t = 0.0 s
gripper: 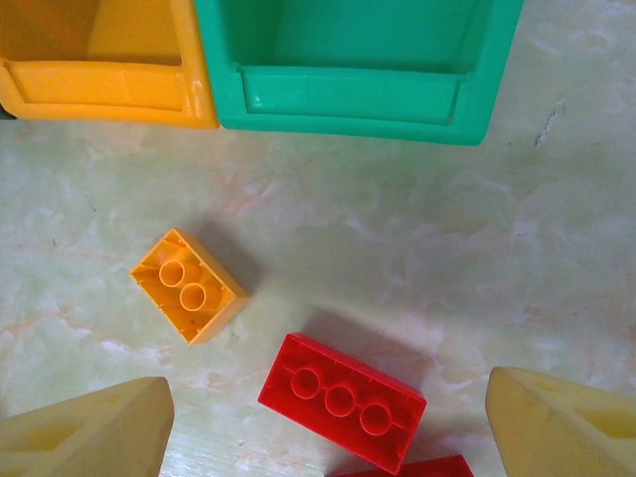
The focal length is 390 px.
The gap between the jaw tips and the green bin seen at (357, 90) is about 5 inches.
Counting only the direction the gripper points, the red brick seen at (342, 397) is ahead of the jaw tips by 2 inches.
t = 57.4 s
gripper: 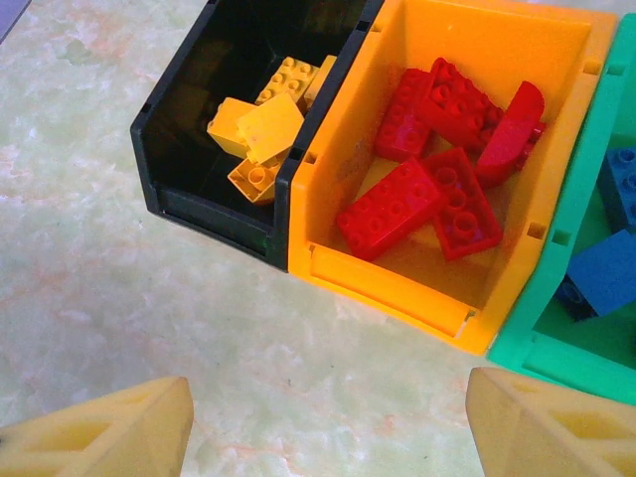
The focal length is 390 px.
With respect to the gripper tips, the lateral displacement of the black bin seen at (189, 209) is 4 inches left.
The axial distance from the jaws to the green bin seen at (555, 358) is 3 inches.
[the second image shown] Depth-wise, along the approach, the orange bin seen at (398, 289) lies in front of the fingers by 4 inches.
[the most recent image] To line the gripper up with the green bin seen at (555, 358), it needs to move 4 inches right.
